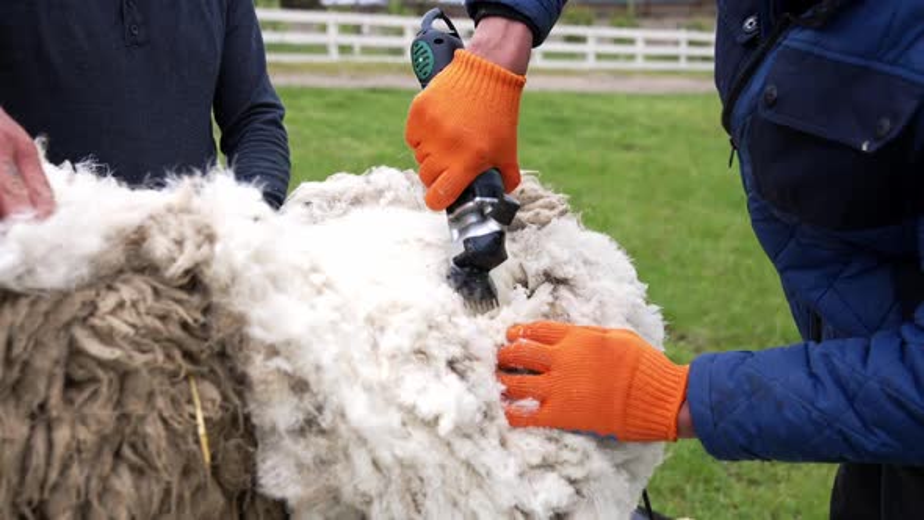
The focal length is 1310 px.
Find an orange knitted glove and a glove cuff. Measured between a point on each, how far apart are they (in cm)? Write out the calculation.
Orange knitted glove: pixel (592, 381), depth ≈ 126.1 cm
Glove cuff: pixel (655, 398), depth ≈ 127.8 cm
Difference in the image plane ≈ 6.5 cm
Depth difference = 127.8 - 126.1 = 1.7 cm
Straight-line distance = √(difference in the image plane² + depth difference²) = √(6.5² + 1.7²) = 6.7 cm
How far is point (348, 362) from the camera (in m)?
1.143
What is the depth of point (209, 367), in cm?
110.6
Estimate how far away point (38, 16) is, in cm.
150.5
